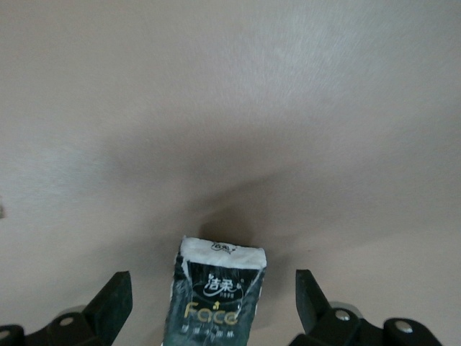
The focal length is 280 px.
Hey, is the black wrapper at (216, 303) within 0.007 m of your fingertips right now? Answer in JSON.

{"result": false}

